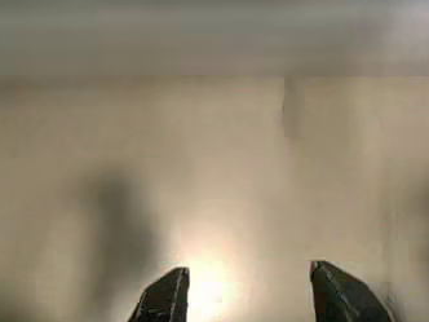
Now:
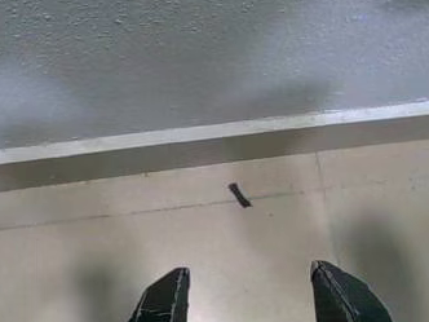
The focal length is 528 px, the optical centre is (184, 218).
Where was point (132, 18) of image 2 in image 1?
out of view
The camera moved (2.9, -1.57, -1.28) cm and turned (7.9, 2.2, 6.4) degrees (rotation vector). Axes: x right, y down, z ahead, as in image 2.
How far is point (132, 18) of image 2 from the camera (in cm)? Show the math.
Match in image 1: out of view, so can't triangulate
Estimated depth ≈ 40.0 cm
